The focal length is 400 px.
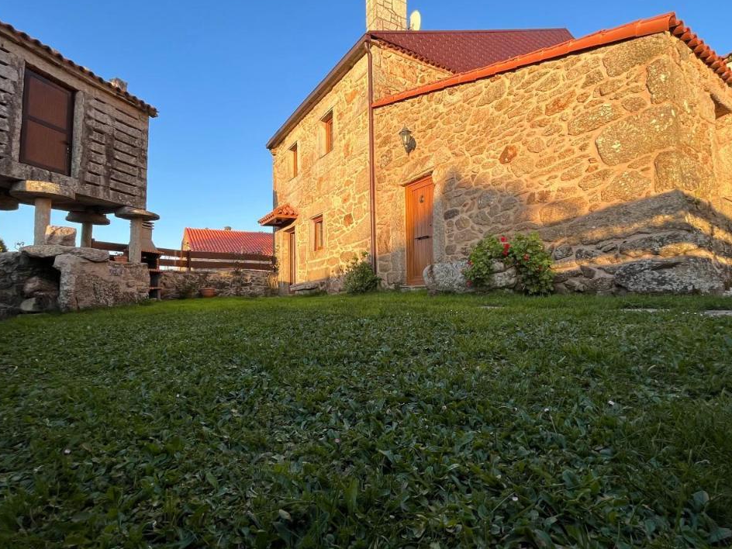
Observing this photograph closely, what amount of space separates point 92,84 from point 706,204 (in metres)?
11.3

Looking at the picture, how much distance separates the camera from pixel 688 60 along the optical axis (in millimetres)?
5667

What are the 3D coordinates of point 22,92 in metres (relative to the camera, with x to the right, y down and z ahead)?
(-6.22, -3.29, 7.11)

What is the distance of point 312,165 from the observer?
1208 cm

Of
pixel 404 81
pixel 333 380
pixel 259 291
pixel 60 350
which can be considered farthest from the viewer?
pixel 259 291

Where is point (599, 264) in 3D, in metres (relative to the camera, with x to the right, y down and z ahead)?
(3.28, -0.14, 5.72)

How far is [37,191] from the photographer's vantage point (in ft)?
23.5

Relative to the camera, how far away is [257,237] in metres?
29.0

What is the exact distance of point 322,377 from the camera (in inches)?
91.3

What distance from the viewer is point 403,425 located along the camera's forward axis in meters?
1.69

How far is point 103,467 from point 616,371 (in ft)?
7.74

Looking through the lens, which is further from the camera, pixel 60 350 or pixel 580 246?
pixel 580 246

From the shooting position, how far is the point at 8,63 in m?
6.86

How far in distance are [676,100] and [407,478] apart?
627 cm

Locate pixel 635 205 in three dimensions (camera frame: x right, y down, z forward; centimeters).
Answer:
(359, -93, 542)

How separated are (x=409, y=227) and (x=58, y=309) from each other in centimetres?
658

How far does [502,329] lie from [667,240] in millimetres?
3405

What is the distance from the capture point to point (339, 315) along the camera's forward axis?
4475 mm

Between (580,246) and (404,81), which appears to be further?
(404,81)

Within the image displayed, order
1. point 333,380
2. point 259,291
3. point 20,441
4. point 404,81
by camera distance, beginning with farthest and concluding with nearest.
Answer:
point 259,291, point 404,81, point 333,380, point 20,441

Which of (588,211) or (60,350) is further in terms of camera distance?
(588,211)

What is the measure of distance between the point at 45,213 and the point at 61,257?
5.86ft

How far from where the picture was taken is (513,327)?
330 cm
